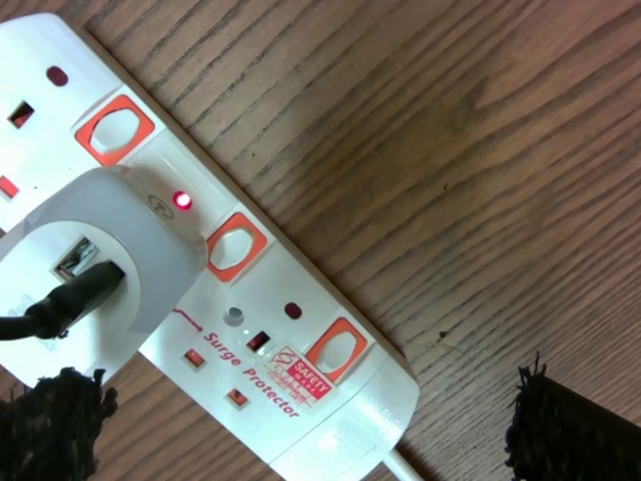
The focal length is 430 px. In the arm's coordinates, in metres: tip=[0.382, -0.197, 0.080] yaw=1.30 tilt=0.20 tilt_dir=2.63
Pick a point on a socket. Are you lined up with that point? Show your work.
Socket: pixel (287, 340)
Where the gripper would land: (303, 292)
Gap right in the image: about -0.006 m
Gap up in the image: about -0.017 m
Image right, in the arm's axes = (cos(yaw), sin(yaw)) = (cos(1.30), sin(1.30)) = (0.267, 0.964)
Image up, in the arm's axes = (-sin(yaw), cos(yaw)) = (-0.964, 0.267)
Move = gap right * image right + gap up * image up = -0.006 * (0.267, 0.964) + (-0.017) * (-0.964, 0.267) = (0.015, -0.010) m
Goal = tip + move = (0.382, -0.197) + (0.015, -0.010) = (0.397, -0.207) m
Length of the move = sqrt(0.015^2 + (-0.010)^2) = 0.018 m
Lined up (within 0.02 m)? 0.018 < 0.02, so yes
